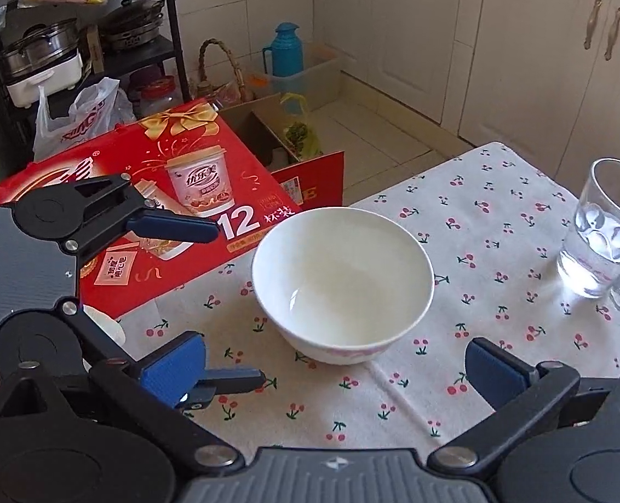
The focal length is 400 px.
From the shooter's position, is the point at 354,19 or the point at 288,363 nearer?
the point at 288,363

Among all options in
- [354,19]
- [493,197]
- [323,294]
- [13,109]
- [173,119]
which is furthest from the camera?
[354,19]

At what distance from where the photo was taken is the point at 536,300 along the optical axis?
289 mm

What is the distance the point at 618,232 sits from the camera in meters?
0.231

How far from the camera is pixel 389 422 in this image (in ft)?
0.765

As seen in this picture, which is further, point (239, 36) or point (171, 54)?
point (239, 36)

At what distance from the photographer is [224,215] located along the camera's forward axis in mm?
402

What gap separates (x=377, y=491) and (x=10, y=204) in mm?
223

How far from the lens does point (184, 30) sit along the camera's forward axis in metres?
1.360

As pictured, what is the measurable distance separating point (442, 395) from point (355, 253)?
0.115 metres

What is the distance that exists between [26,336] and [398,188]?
0.331 metres

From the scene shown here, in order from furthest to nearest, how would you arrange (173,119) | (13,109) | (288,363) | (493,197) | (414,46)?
1. (414,46)
2. (13,109)
3. (173,119)
4. (493,197)
5. (288,363)

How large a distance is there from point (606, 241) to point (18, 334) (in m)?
0.363

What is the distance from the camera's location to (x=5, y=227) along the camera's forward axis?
16.7cm

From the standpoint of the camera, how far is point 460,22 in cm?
103.4

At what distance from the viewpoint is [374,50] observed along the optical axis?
4.656ft

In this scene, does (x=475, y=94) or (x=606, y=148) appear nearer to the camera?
(x=606, y=148)

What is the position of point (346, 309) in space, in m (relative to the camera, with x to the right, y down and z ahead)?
(0.026, 0.042, 0.290)

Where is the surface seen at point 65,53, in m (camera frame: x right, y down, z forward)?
(-0.687, -0.540, 0.887)

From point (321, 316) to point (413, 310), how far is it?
72mm

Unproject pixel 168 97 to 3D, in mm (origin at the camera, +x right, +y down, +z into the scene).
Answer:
(-471, -502, 1225)

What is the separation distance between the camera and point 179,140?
49.9 cm

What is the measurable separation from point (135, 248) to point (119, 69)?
3.126 ft
